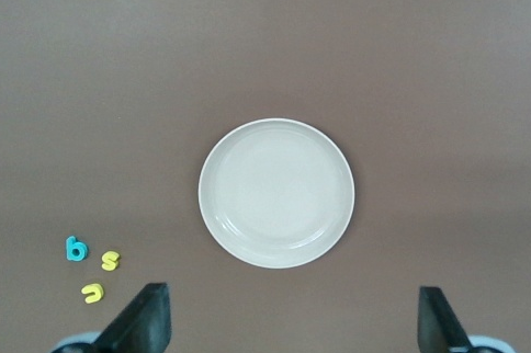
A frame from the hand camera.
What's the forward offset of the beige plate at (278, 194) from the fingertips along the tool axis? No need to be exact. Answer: roughly 15 inches
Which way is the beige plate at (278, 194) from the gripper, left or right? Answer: left
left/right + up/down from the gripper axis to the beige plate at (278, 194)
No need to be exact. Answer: left by 2 inches; down by 2 inches
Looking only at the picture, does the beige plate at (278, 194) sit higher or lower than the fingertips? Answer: higher
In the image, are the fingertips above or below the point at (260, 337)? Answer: above
